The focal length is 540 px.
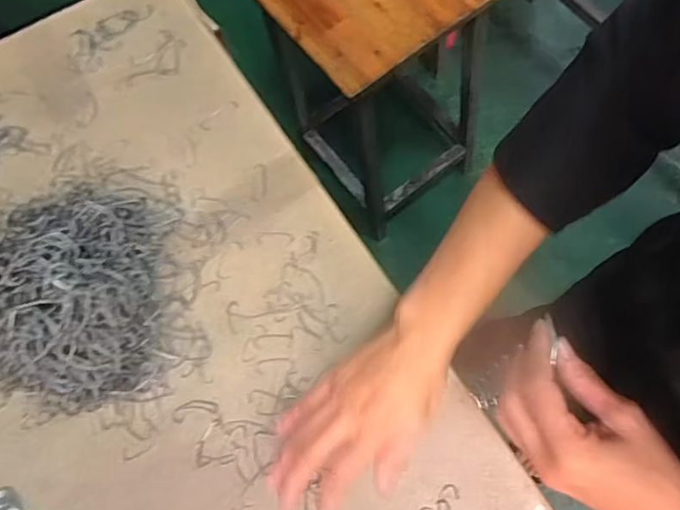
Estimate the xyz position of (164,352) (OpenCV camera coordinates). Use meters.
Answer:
(-0.147, 0.085, 0.506)

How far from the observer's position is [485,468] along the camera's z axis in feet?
1.435

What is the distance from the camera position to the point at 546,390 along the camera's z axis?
0.928ft

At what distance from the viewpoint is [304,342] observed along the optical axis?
49.0 centimetres

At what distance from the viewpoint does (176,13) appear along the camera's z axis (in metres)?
0.605

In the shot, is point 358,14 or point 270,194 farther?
point 358,14

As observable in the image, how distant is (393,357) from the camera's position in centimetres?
36.9

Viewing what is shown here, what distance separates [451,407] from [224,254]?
249mm

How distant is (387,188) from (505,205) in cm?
106.8

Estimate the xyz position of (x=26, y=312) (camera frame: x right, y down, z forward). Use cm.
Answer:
(-22.8, 4.3, 45.1)

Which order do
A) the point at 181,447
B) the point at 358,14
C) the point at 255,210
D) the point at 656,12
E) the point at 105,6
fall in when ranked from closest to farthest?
1. the point at 656,12
2. the point at 181,447
3. the point at 255,210
4. the point at 105,6
5. the point at 358,14

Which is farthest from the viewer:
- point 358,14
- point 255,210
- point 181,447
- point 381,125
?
point 381,125

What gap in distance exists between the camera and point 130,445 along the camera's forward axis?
0.488 meters

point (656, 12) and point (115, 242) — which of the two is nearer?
point (656, 12)

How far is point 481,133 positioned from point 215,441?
1181mm

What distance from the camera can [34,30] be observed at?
24.45 inches

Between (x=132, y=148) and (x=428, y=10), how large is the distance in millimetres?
466

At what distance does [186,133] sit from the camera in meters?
0.565

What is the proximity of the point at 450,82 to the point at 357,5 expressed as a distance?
764 millimetres

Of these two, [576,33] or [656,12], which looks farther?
[576,33]

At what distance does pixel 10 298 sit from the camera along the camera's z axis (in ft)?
1.475

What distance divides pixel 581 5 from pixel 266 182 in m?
0.951

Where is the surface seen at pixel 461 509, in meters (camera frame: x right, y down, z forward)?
(0.101, 0.208, 0.430)
